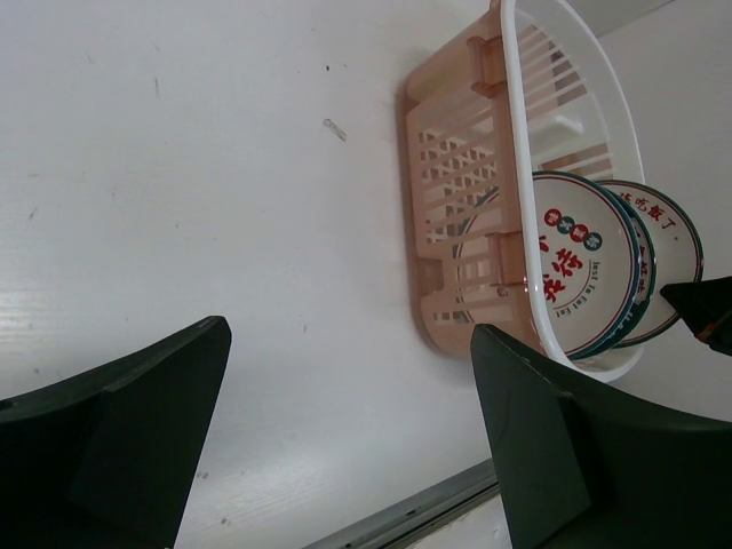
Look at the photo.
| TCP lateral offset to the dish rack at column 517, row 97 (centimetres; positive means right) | +13.3 |
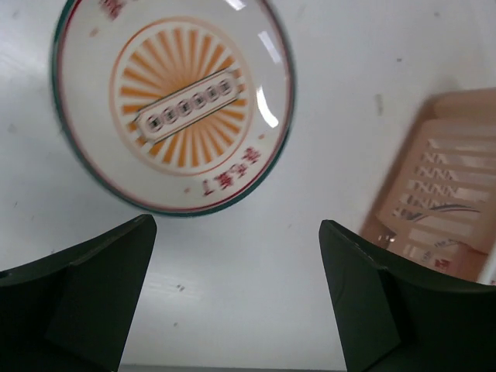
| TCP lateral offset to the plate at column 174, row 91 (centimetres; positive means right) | -5.3 |
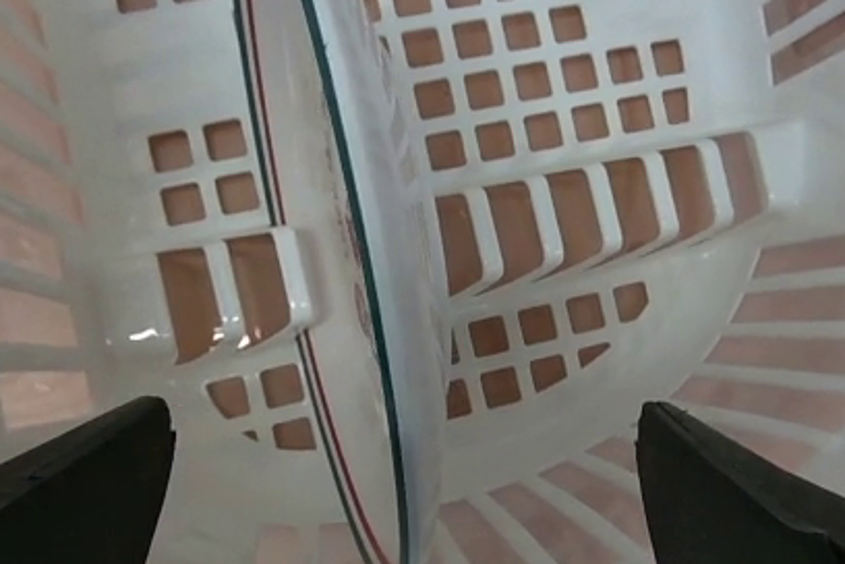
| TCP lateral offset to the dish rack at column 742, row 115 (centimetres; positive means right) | +13.8 |
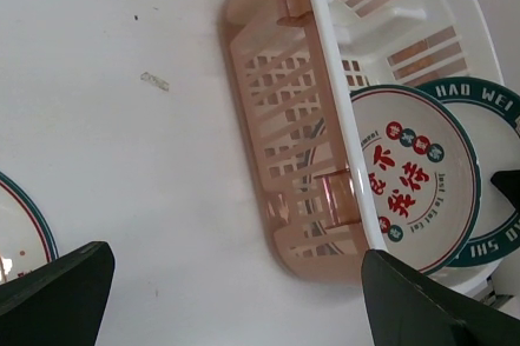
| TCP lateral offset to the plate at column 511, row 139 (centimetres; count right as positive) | +26.0 |
